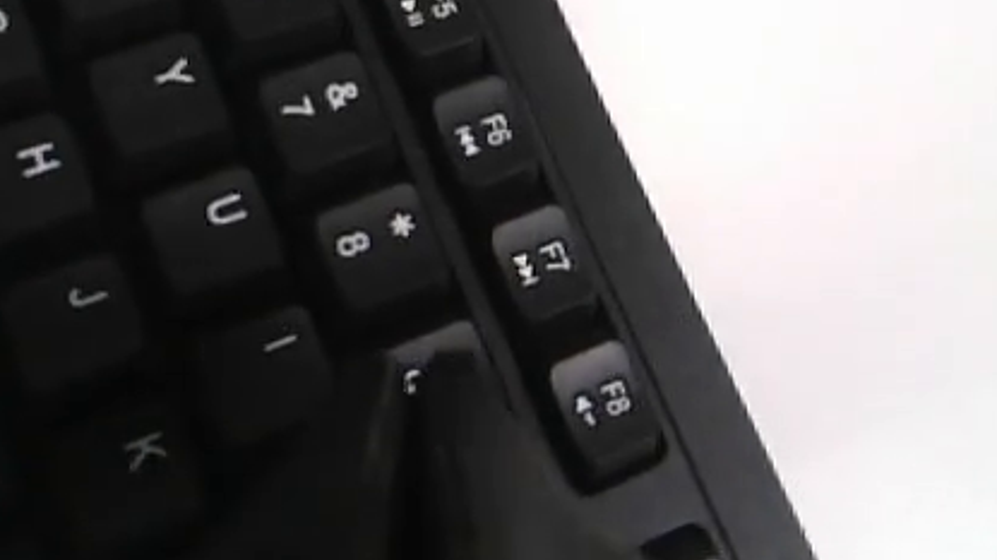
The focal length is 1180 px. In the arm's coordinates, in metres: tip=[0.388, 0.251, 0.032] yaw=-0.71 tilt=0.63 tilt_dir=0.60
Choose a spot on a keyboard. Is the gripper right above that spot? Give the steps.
Keyboard: pixel (104, 68)
Spot straight below the gripper: (366, 495)
Error right in the picture ≈ -0.034 m
Error up in the picture ≈ 0.051 m
Picture right, in the arm's axes = (cos(yaw), sin(yaw)) = (cos(-0.71), sin(-0.71)) = (0.758, -0.652)
Picture up, in the arm's axes = (-sin(yaw), cos(yaw)) = (0.652, 0.758)
Move = error right × picture right + error up × picture up = -0.034 × (0.758, -0.652) + 0.051 × (0.652, 0.758) = (0.007, 0.061) m
Goal = tip + move = (0.388, 0.251) + (0.007, 0.061) = (0.395, 0.312) m
Length of the move = √(0.007² + 0.061²) = 0.061 m
Lined up (within 0.02 m)? 0.061 ≥ 0.02, so no
